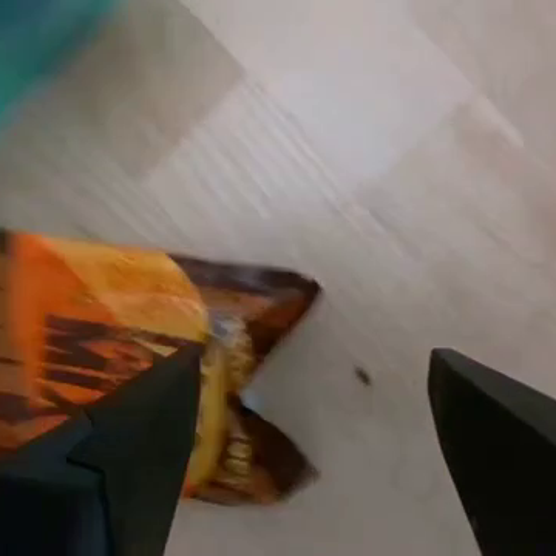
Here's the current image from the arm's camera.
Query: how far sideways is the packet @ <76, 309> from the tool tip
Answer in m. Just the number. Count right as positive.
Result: -0.066
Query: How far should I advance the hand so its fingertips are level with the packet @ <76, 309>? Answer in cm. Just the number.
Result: 3.7
